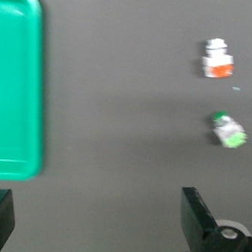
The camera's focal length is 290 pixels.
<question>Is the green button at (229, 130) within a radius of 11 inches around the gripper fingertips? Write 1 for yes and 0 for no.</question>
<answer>0</answer>
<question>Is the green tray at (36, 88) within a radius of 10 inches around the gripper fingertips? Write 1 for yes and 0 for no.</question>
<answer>0</answer>
